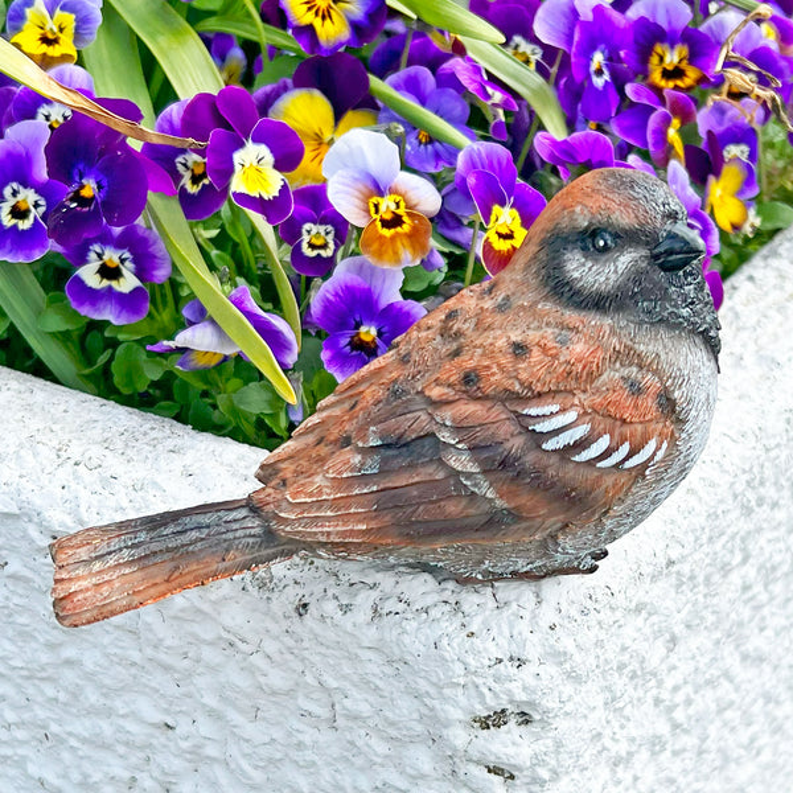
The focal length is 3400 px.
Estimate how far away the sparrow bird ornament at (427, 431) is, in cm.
79.8
